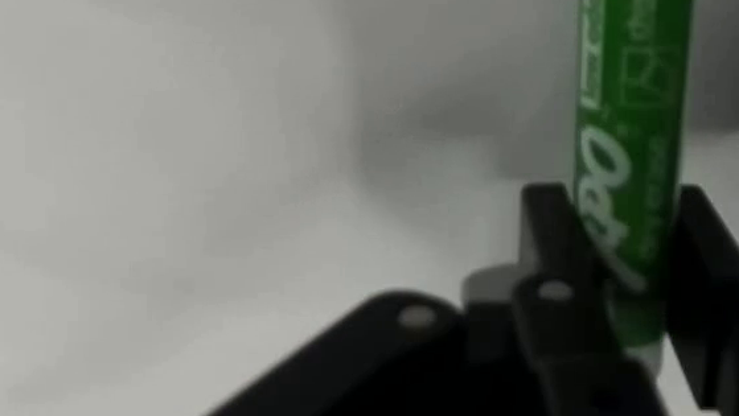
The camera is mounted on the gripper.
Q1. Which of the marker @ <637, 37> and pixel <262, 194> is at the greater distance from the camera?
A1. pixel <262, 194>

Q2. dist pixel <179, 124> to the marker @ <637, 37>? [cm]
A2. 9.4 centimetres

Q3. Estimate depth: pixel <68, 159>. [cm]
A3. 19.8 centimetres

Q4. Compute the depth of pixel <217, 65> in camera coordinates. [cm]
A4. 18.7 centimetres

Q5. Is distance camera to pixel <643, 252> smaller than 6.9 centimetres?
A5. no

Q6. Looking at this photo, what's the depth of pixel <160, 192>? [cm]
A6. 20.0 centimetres

